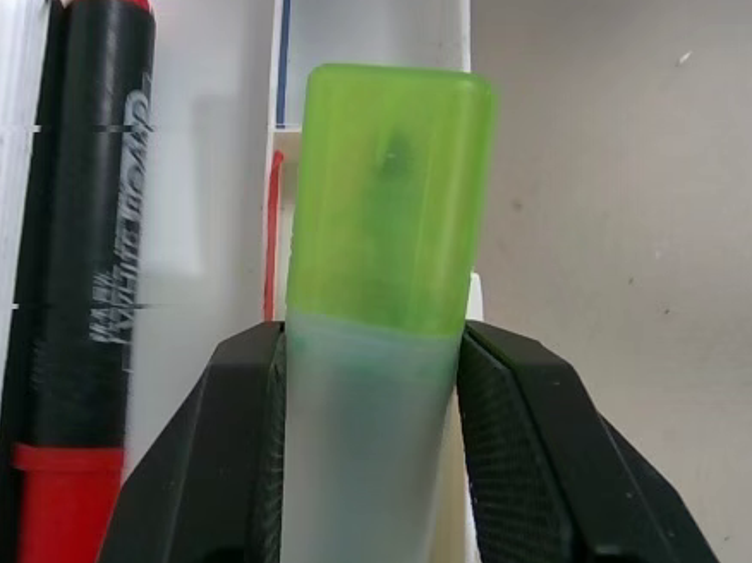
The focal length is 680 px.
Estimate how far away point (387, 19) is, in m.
0.14
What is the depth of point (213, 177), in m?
0.14
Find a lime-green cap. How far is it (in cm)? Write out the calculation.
Pixel: (397, 139)
Edges: (375, 325), (404, 70)
Span in pixels = sqrt((404 - 375)^2 + (325 - 70)^2) = 257 px
True span ≈ 3.4 cm
Depth = focal length * true span / span in pixels = 680 * 3.4 / 257 = 9.0 cm
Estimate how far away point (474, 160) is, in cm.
9.4
